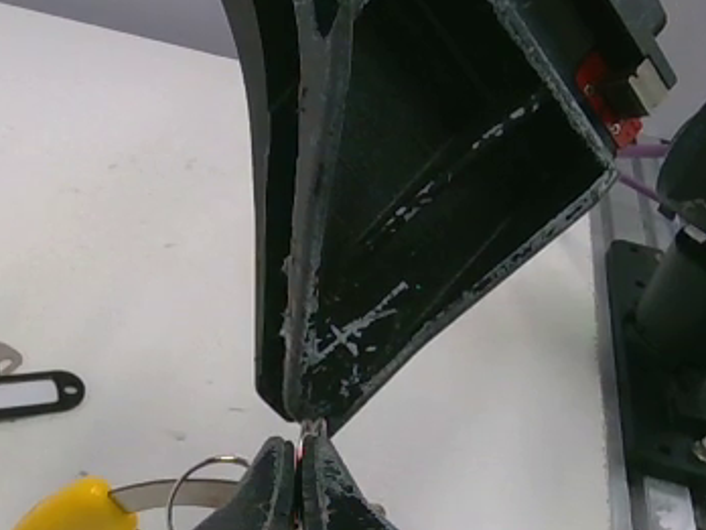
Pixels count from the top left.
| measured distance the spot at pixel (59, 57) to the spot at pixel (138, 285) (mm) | 284 |
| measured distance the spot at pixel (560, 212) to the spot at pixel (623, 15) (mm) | 37 |
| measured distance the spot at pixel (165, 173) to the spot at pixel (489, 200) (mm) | 365 |
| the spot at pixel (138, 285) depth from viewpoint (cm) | 40 |
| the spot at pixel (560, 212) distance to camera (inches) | 6 |
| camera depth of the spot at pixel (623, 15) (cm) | 16 |
